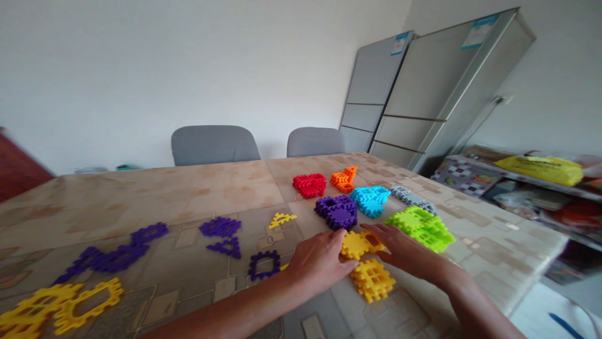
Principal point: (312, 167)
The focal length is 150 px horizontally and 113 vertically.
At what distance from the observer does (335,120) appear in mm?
1991

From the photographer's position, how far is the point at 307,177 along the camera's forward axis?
51.5 centimetres

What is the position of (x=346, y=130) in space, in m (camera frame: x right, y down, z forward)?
(0.440, -0.635, 1.921)

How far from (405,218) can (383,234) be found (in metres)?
0.099

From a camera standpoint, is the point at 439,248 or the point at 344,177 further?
the point at 344,177

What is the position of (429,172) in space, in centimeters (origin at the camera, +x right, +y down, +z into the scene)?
(140.2, 7.9, 177.9)

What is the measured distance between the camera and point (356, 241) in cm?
29.8

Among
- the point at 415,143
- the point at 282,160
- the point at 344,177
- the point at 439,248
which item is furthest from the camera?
the point at 415,143

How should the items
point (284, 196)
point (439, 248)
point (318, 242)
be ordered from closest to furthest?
point (318, 242)
point (439, 248)
point (284, 196)

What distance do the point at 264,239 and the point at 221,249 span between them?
0.082 meters

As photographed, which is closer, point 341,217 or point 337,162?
point 341,217

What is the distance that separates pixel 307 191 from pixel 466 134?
1724mm

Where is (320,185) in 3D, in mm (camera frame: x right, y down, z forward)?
(26, 81, 511)

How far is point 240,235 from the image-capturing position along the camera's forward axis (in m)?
0.324

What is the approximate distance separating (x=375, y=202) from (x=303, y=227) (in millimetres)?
235

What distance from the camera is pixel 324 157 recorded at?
835mm

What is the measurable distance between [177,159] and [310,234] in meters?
0.912

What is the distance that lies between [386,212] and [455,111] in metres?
1.233

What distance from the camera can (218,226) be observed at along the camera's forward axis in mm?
337

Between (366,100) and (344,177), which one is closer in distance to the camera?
(344,177)

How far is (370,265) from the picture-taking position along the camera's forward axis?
0.262 m

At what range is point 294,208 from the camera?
1.375 ft

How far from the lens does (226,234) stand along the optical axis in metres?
0.324
